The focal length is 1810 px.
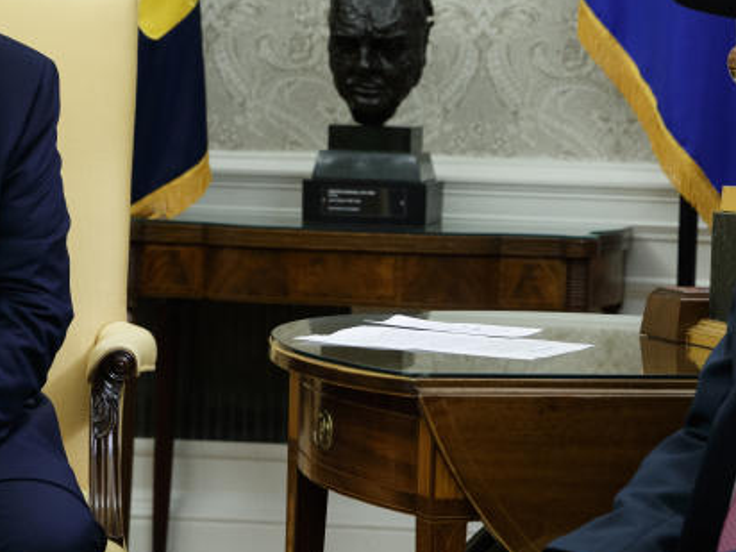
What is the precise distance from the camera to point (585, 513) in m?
2.08

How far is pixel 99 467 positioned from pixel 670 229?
1.92 metres

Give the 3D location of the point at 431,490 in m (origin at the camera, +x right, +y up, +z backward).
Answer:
(0.07, -0.24, -2.04)

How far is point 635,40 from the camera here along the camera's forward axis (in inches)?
151

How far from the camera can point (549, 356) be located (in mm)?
2213

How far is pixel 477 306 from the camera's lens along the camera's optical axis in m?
3.58

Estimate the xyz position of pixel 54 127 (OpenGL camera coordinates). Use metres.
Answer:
(-0.44, 0.21, -2.56)

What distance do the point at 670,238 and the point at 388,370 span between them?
212 centimetres

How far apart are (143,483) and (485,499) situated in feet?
7.54

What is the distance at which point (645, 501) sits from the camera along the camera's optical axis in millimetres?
1817

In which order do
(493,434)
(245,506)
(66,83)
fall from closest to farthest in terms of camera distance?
(493,434)
(66,83)
(245,506)

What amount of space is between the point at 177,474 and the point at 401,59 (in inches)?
44.8

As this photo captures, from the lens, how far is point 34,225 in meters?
2.47

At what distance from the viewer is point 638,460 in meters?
2.10

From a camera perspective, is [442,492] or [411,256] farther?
[411,256]

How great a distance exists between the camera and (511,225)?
406 centimetres

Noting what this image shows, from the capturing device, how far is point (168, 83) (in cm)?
383

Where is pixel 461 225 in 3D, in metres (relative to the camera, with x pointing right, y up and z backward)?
(0.20, 0.11, -3.97)

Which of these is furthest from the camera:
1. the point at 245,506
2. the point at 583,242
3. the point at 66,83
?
the point at 245,506

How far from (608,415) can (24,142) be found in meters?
0.92

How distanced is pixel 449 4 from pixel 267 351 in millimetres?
901

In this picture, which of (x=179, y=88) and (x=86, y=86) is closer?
(x=86, y=86)

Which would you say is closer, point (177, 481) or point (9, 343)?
point (9, 343)
